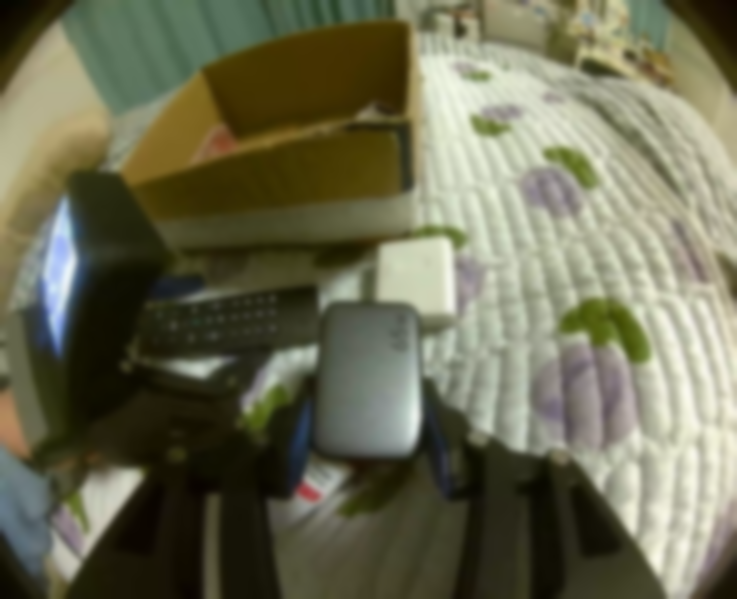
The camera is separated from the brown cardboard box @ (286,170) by 0.126m.
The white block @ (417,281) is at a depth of 0.165m.
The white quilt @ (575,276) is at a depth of 0.121m.
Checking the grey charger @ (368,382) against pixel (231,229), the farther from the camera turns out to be pixel (231,229).
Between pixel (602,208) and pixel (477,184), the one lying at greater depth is pixel (477,184).
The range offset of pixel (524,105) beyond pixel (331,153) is 0.083m.
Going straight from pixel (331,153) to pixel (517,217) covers 0.129m.
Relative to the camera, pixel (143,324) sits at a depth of 0.173m.
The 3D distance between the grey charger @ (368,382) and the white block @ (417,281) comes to 0.081m.
